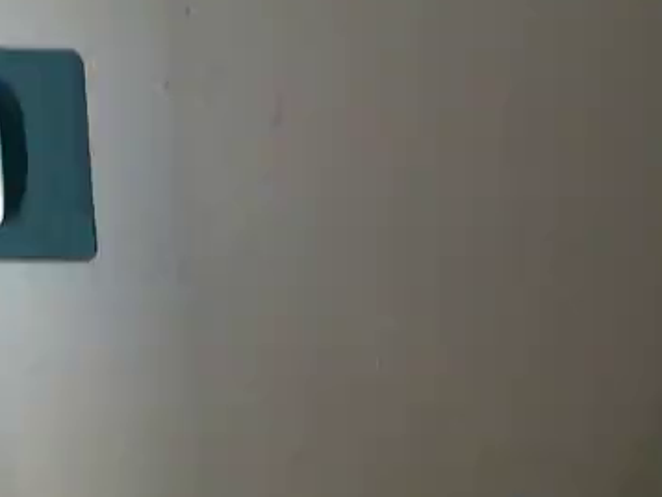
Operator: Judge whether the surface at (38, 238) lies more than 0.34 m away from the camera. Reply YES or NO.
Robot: YES.
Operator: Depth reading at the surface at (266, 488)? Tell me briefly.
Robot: 0.634 m from the camera.
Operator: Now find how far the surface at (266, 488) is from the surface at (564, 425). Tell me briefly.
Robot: ~0.269 m
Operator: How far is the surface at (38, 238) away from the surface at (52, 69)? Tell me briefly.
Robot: About 0.132 m, straight-line.
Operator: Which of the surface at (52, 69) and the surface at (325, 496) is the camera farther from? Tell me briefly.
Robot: Looks like the surface at (325, 496).
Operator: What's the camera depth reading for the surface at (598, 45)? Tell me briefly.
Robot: The camera is 0.541 m from the surface at (598, 45).
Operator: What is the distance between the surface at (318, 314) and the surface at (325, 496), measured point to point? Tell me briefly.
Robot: My estimate is 0.172 m.
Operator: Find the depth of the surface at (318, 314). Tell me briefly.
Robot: The depth is 0.593 m.
